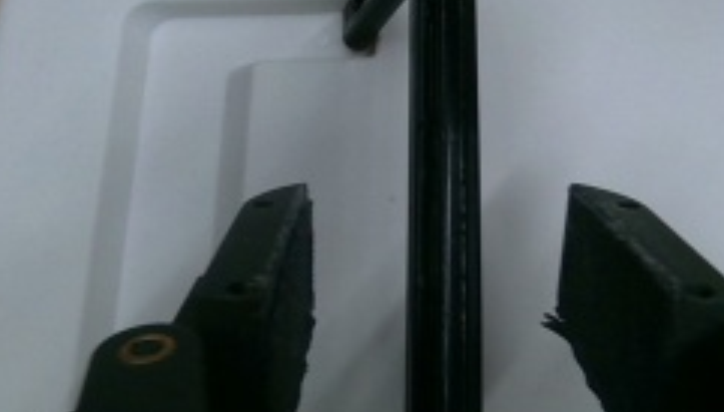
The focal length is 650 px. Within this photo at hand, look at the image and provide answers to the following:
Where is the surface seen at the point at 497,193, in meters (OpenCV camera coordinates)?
(0.029, -0.003, 0.137)

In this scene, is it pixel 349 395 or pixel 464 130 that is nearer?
pixel 464 130

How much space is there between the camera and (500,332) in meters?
0.13

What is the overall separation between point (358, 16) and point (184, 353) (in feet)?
0.30

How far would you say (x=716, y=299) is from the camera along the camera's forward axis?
2.68 inches

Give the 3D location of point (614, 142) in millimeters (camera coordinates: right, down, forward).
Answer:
(53, -13, 136)

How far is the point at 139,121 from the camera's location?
6.04 inches

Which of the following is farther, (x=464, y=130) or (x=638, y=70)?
(x=638, y=70)

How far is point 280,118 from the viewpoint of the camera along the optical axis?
0.14m

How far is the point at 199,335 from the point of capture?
0.07 m

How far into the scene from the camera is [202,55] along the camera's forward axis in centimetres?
15.5

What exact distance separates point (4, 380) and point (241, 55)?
0.285ft

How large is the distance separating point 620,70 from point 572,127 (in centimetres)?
1.7

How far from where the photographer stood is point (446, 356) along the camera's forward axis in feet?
0.28

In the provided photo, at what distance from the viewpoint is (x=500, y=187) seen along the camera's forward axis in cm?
13.7

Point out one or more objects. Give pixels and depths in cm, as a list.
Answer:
- lid (602,13): 14.2 cm

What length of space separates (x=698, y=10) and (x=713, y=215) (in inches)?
1.80
